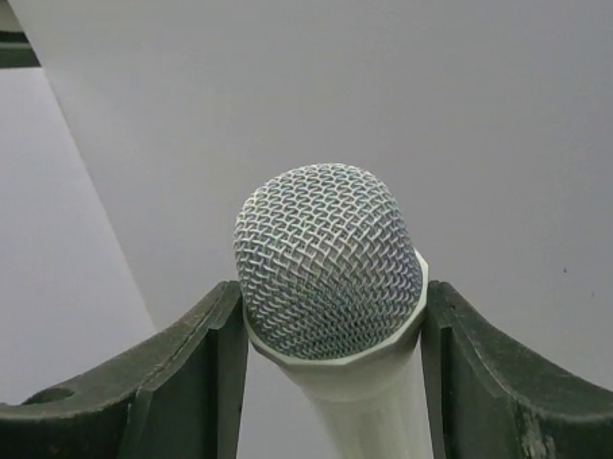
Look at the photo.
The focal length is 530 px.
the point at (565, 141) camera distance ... 42 cm
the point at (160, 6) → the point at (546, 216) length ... 48 cm
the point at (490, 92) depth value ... 44 cm
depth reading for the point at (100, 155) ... 76 cm
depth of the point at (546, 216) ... 44 cm
